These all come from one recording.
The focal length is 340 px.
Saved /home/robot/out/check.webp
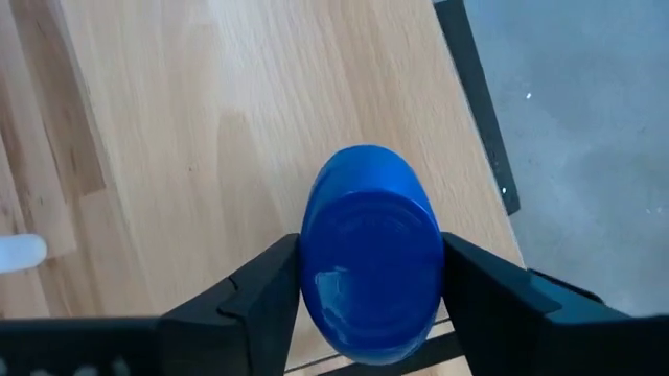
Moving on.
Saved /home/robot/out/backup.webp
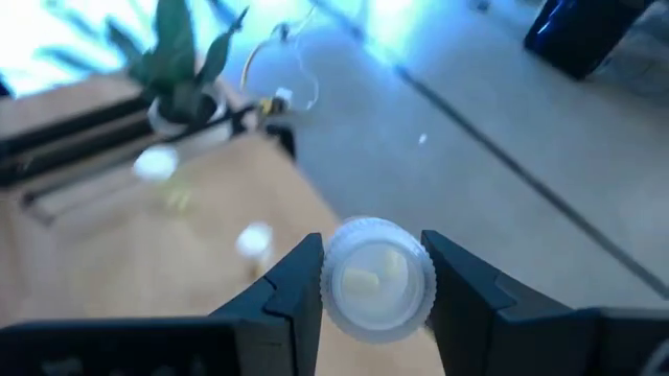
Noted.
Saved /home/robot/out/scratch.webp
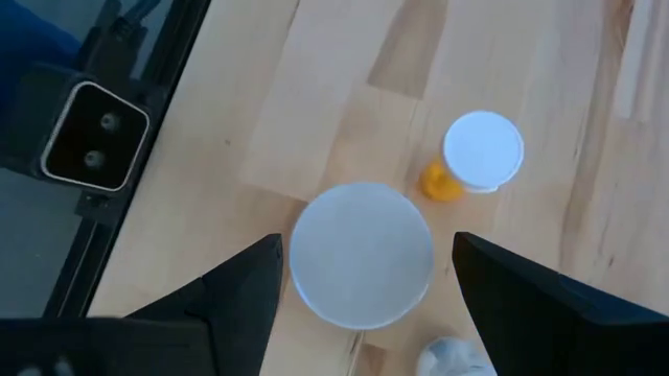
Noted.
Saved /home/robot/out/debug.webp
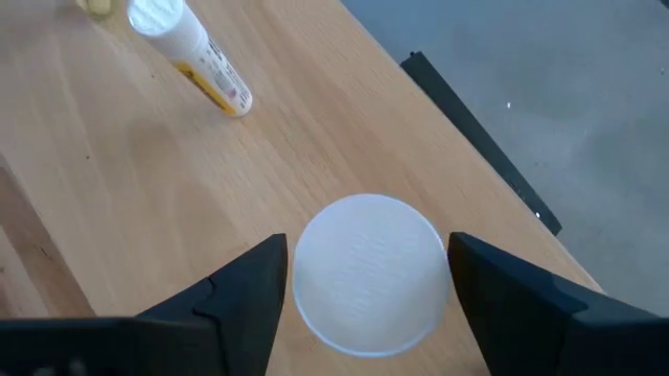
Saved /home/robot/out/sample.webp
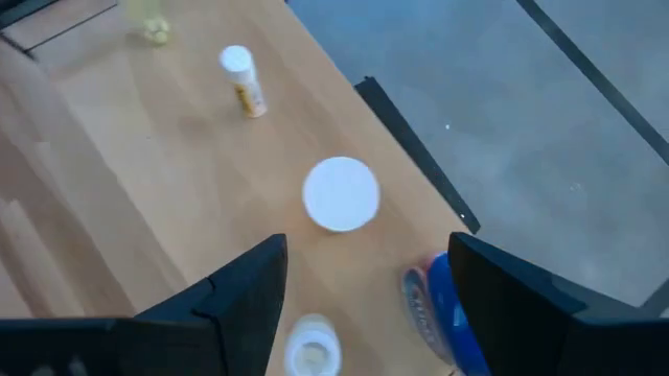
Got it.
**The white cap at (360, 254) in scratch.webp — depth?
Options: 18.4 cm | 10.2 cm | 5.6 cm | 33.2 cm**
10.2 cm

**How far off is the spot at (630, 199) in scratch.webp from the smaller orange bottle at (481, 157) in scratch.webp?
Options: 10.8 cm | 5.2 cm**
10.8 cm

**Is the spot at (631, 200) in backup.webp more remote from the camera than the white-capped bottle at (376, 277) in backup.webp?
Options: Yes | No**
Yes

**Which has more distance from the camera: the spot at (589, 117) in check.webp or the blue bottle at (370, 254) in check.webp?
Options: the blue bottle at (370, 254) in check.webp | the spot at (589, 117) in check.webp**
the spot at (589, 117) in check.webp

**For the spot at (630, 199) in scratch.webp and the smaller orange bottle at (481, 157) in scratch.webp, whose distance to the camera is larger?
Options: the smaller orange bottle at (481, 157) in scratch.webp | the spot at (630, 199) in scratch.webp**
the spot at (630, 199) in scratch.webp

